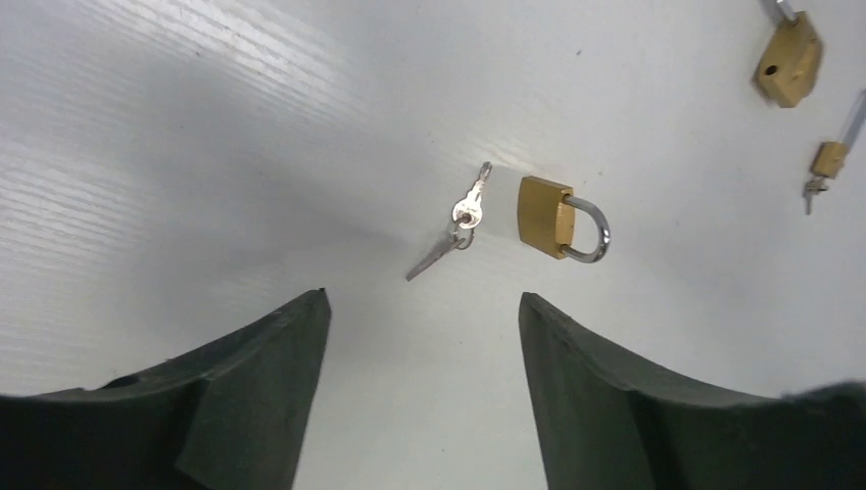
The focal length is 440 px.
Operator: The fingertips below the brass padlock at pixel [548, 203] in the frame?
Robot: Yes.
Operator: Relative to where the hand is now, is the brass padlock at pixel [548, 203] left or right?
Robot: It's right for the brass padlock at pixel [548, 203].
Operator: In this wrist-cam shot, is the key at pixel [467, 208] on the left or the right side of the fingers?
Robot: Right.
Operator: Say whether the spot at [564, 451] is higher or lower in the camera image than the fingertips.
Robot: In the camera image, the spot at [564, 451] appears lower than the fingertips.
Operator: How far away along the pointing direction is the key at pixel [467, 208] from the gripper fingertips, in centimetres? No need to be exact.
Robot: It's 8 centimetres.
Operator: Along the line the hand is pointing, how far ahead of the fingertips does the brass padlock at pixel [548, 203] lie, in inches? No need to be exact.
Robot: I'd say 3 inches.
